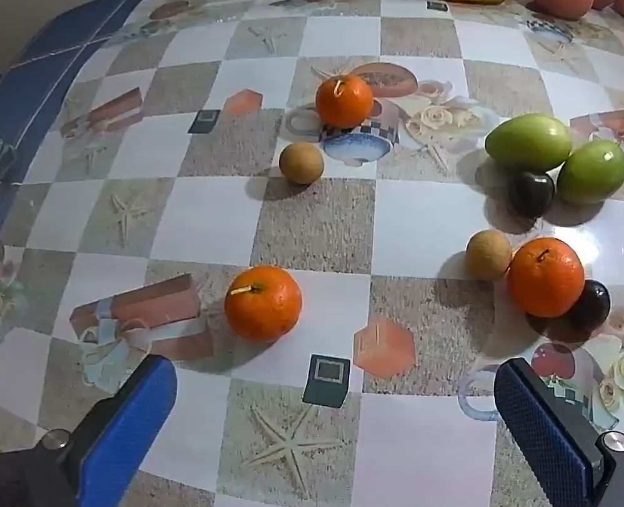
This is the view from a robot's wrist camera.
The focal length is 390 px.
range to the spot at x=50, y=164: 28.4 centimeters
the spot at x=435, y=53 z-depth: 26.9 centimeters
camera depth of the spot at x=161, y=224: 23.4 centimeters
